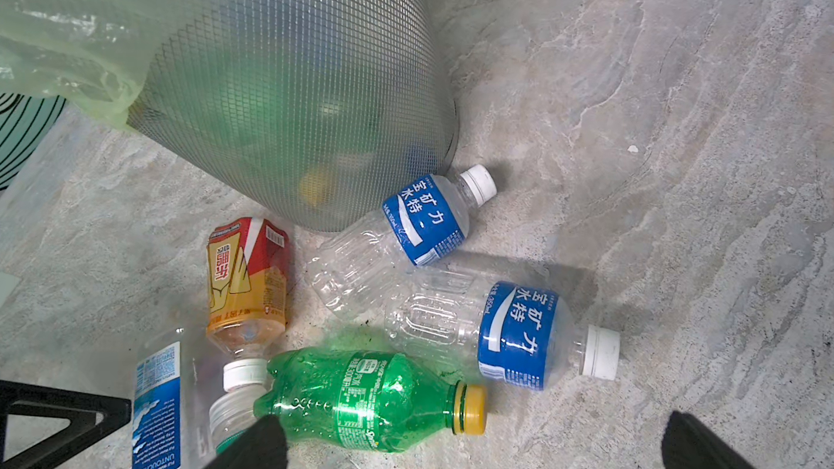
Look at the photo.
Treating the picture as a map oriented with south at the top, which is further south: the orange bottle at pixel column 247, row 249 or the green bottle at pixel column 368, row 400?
the orange bottle
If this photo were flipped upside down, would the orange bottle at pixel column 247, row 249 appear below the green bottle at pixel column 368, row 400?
yes
